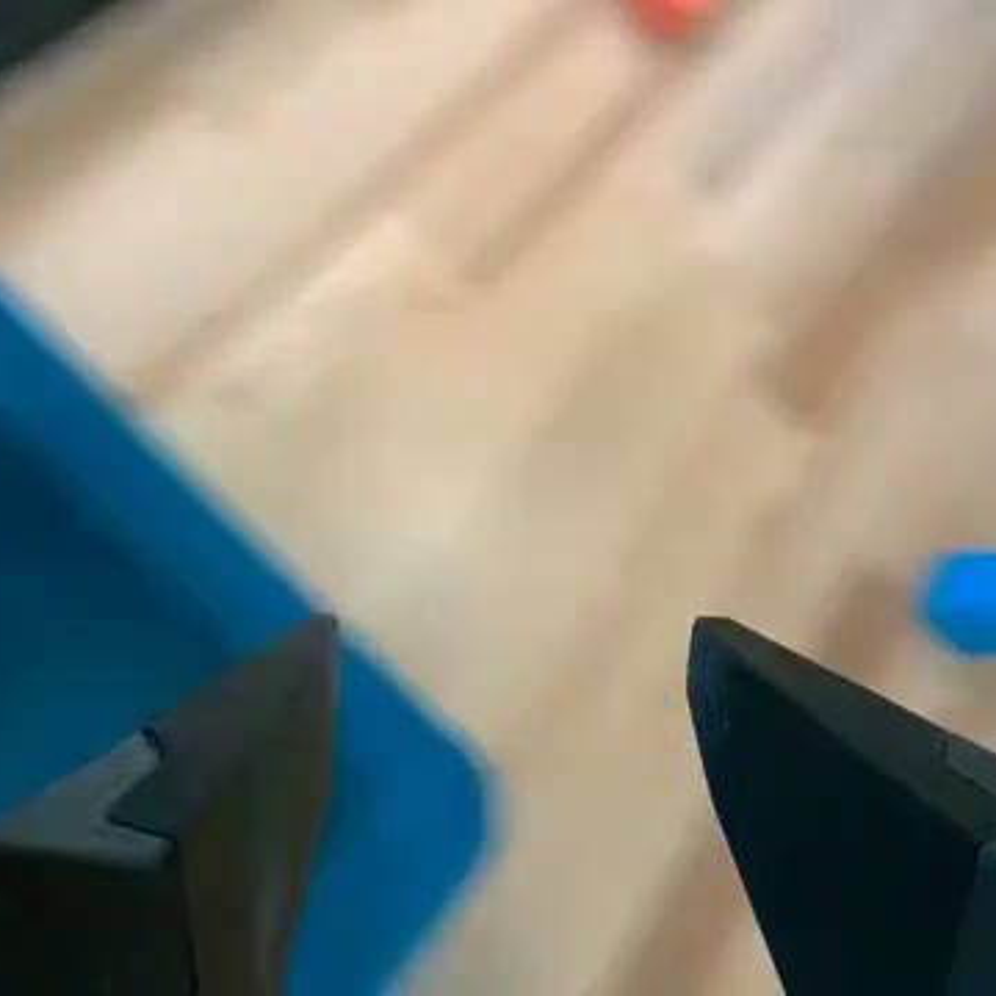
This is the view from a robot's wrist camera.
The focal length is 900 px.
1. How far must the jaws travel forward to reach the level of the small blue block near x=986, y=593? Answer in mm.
217 mm
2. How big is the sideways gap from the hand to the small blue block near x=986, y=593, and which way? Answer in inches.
Right: 7.8 in
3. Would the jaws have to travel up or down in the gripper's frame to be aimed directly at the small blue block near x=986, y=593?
Down
